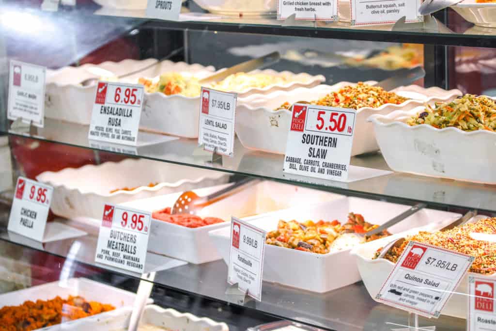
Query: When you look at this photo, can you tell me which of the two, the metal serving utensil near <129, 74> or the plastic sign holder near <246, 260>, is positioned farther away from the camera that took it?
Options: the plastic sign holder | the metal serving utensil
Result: the metal serving utensil
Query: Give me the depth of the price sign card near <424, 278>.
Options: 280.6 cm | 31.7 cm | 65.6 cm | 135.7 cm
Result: 135.7 cm
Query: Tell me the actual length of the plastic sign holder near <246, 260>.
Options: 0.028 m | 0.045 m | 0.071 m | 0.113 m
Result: 0.113 m
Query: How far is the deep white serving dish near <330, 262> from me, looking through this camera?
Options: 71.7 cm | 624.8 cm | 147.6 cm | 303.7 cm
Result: 147.6 cm
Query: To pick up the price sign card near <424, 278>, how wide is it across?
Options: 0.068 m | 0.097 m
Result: 0.097 m
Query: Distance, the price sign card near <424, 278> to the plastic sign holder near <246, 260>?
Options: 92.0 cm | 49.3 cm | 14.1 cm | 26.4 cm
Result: 26.4 cm
